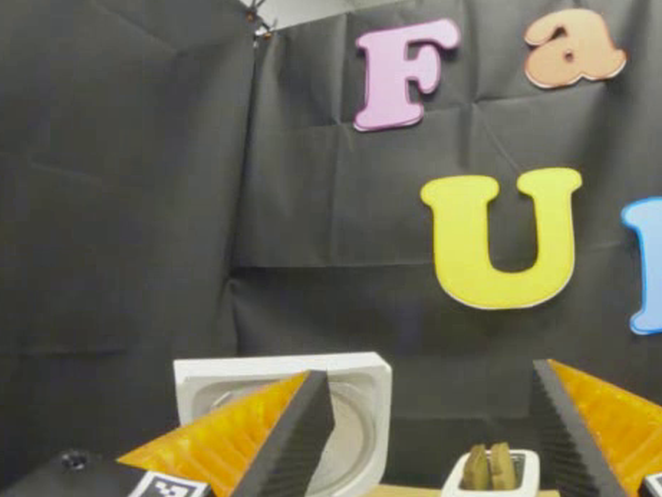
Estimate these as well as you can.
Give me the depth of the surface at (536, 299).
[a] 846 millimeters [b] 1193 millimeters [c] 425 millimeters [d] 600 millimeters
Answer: a
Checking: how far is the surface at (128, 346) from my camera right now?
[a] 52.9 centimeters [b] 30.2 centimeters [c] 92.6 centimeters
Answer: c
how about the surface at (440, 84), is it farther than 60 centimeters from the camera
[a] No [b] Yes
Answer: b
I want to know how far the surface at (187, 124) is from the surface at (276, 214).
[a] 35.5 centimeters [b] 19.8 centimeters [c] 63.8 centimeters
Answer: a
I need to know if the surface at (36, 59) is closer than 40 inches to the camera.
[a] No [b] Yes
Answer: b
